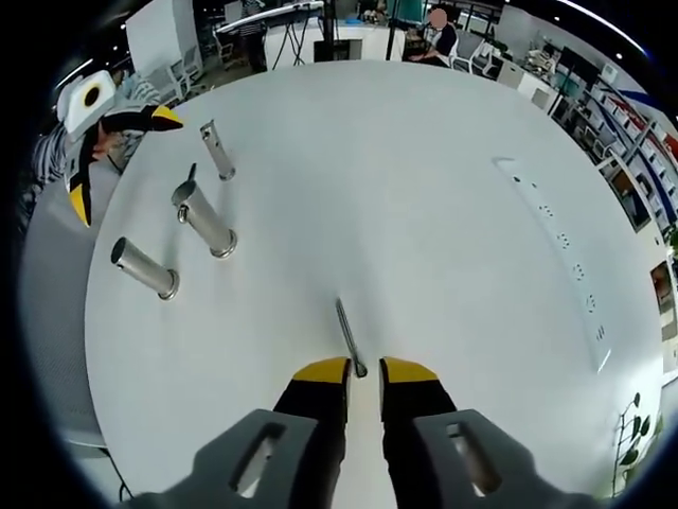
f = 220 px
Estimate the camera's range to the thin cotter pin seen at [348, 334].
0.135 m
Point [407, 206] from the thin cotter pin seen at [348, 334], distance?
0.114 m
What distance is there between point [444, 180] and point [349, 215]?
0.106 m
